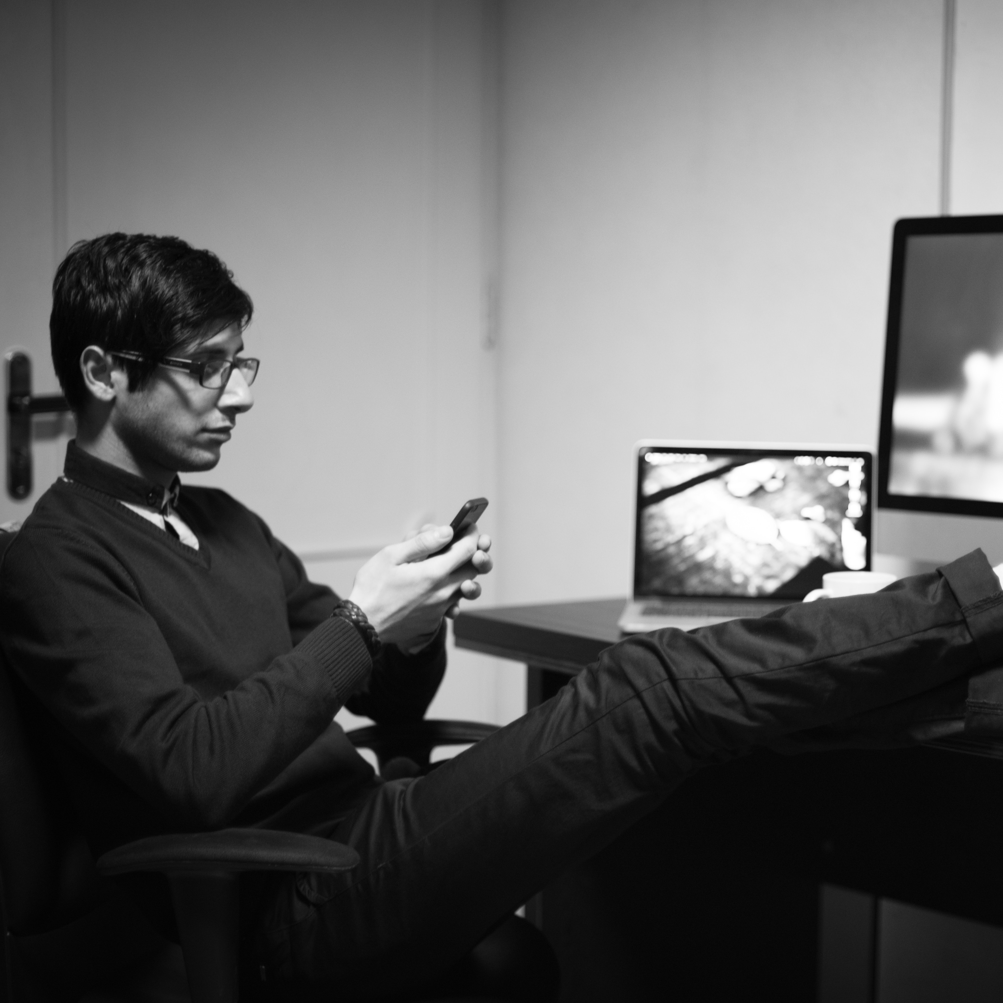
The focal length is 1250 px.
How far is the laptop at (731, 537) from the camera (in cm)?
178.8
